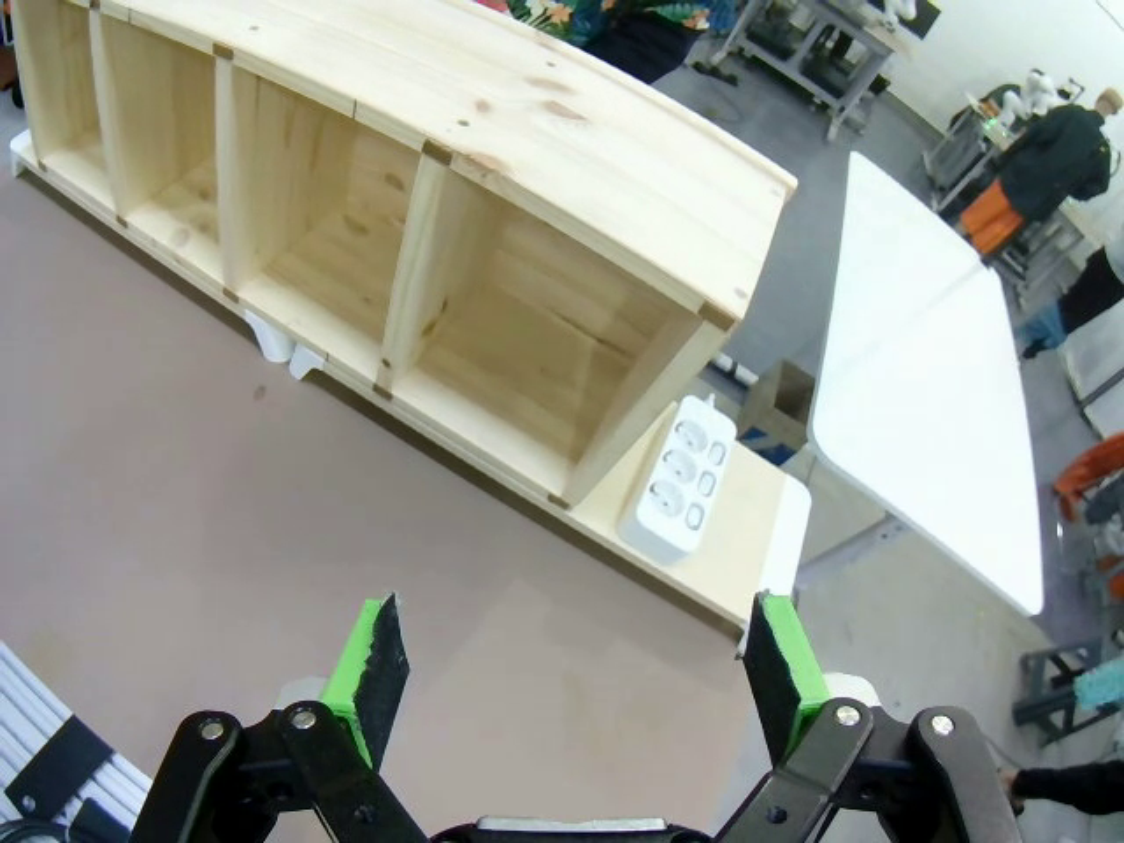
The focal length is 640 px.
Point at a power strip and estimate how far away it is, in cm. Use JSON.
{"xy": [684, 475], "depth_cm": 60.7}
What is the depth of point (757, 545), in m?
0.650
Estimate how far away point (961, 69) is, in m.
4.150
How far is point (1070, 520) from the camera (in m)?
2.766
